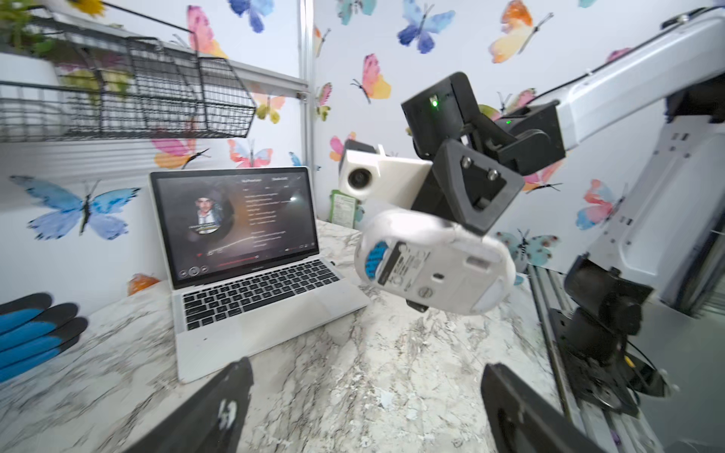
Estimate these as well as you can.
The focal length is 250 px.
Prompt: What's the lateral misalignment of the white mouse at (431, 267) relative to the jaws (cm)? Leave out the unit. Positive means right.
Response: +4.0

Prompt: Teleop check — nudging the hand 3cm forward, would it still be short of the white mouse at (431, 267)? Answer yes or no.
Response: Yes

